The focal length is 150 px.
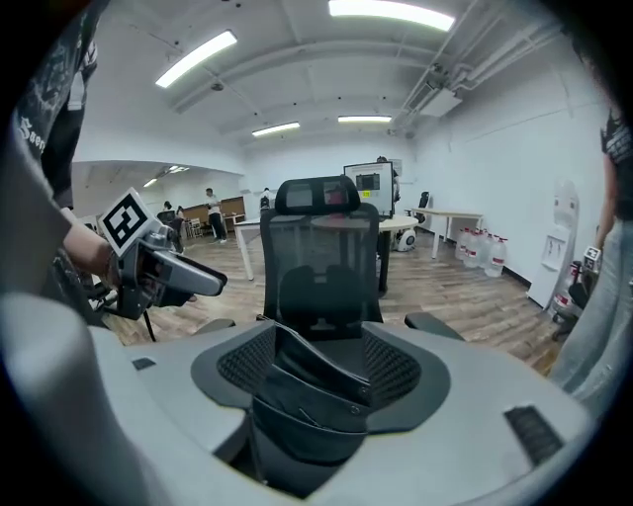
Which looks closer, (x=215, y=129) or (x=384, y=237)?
(x=384, y=237)

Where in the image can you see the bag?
[308, 400]

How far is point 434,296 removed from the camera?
1.243m

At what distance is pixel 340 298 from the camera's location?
0.554 meters

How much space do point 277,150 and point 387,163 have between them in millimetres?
4732

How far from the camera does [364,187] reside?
48.21 inches

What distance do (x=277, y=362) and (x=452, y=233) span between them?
3964 mm

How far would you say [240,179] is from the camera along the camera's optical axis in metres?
4.988

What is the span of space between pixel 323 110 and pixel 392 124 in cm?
214.4

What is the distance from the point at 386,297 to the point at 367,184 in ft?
3.584

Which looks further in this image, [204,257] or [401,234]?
[204,257]

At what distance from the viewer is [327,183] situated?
63.6 cm

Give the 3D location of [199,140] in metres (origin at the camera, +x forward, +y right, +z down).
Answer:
(2.792, -3.045, -2.767)

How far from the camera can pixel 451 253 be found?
7.190ft

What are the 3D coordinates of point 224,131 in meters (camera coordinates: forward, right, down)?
(3.491, -2.843, -3.556)

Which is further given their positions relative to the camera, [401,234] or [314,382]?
[401,234]

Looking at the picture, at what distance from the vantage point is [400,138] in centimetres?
387.6

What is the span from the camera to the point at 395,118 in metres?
2.992
